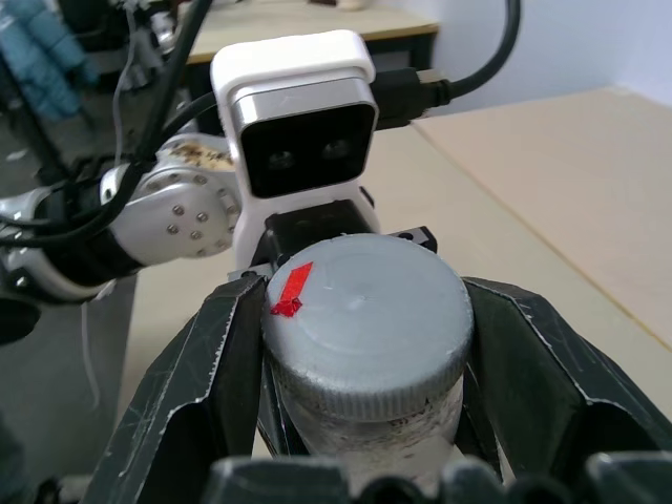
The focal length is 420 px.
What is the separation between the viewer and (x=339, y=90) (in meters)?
0.118

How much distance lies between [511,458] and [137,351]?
31.1cm

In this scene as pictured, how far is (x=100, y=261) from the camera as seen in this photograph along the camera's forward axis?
218 millimetres

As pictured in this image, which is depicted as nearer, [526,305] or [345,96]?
[526,305]

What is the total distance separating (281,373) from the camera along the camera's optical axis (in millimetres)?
84

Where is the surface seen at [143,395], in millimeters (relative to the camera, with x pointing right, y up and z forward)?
(-28, -21, 62)

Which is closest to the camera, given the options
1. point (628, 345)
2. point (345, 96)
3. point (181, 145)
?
point (345, 96)

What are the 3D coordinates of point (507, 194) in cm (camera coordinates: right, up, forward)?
(20.4, 6.7, 46.9)

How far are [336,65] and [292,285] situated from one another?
0.067 meters

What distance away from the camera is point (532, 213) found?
43.5 cm

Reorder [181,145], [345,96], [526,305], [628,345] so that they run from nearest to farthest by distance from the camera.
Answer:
1. [526,305]
2. [345,96]
3. [181,145]
4. [628,345]

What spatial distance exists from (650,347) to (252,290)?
331 millimetres

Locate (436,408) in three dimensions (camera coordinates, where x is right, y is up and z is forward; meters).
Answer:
(0.022, -0.031, 0.083)

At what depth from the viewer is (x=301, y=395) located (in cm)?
8.2

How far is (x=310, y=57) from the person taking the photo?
118 millimetres

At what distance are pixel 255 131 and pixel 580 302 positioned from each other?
32.3 centimetres

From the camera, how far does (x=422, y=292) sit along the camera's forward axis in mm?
92

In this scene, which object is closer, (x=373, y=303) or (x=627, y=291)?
(x=373, y=303)

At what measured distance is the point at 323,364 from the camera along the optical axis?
0.080m

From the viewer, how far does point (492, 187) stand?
483 mm

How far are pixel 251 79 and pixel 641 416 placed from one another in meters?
0.113

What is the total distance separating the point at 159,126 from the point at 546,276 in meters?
0.339

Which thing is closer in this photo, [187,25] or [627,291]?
[187,25]
